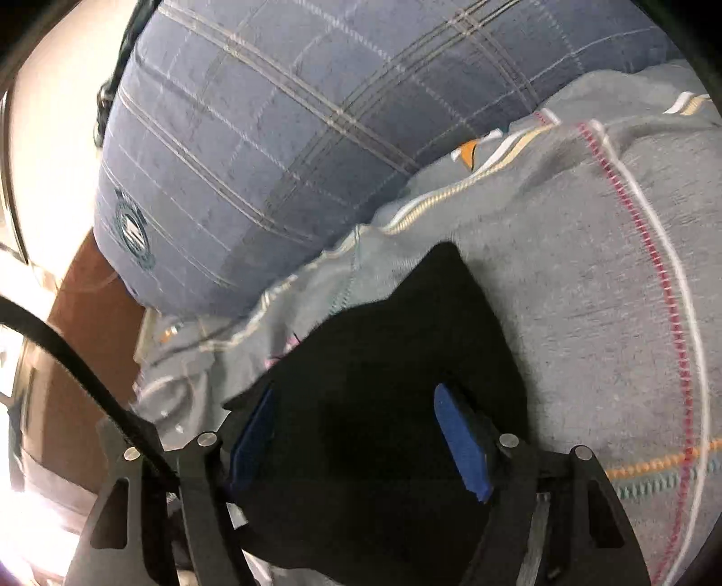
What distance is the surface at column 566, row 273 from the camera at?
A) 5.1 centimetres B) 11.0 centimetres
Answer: B
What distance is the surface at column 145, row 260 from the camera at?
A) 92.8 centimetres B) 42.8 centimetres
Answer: B
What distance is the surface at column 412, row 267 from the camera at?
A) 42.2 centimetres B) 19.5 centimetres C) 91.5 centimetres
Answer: B
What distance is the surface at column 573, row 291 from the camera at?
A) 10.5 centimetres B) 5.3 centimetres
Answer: A
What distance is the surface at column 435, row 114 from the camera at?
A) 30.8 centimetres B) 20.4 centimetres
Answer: B
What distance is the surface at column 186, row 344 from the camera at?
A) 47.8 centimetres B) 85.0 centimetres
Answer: A
